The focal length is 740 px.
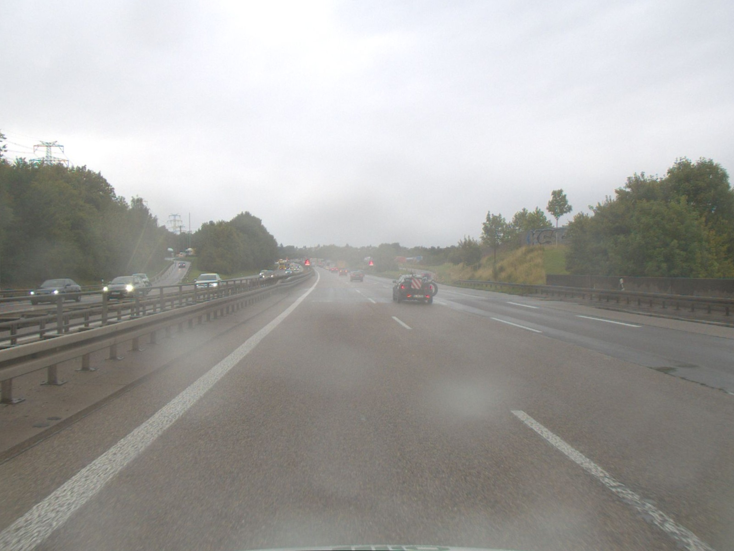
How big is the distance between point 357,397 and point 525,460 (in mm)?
3297

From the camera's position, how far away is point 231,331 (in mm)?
18751

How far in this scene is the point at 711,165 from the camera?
2150 inches

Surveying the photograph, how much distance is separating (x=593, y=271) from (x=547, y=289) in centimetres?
393

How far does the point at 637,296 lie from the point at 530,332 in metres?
21.0

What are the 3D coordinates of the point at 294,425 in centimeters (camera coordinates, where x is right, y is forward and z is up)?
(-74, 761, -147)

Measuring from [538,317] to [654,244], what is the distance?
22.0m

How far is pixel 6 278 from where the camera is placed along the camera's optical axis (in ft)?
209

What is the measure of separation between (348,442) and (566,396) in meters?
3.94

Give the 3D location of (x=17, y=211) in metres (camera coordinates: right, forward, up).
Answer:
(-32.02, 67.26, 5.58)

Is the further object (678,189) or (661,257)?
(678,189)

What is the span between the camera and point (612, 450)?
21.5 feet

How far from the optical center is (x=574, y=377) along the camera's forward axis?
1136 centimetres

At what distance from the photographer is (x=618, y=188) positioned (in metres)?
56.7

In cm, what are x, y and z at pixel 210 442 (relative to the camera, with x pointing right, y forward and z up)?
(-144, 682, -147)

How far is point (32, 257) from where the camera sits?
6665 cm

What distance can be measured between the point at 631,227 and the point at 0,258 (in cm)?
4619

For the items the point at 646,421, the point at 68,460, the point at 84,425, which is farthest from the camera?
the point at 646,421

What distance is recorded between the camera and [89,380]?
9.88 metres

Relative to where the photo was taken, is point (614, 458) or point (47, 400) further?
point (47, 400)

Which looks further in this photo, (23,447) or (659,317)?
(659,317)

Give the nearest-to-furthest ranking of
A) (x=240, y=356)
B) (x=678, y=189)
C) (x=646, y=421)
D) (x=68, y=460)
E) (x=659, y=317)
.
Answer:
(x=68, y=460)
(x=646, y=421)
(x=240, y=356)
(x=659, y=317)
(x=678, y=189)

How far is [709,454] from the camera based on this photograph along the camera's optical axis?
261 inches
